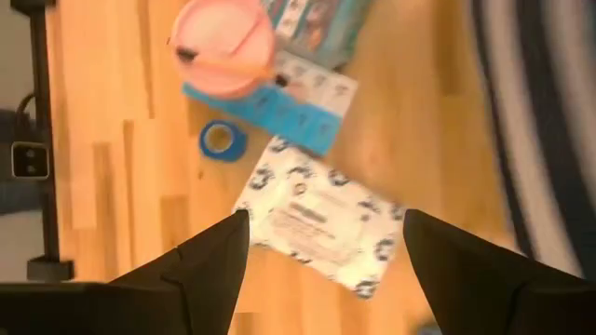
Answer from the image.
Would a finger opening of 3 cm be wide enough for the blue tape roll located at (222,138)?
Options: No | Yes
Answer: No
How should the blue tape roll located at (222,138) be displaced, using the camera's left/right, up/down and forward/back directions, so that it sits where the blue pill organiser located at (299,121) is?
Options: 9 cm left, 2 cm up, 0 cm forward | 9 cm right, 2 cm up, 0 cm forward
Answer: 9 cm right, 2 cm up, 0 cm forward
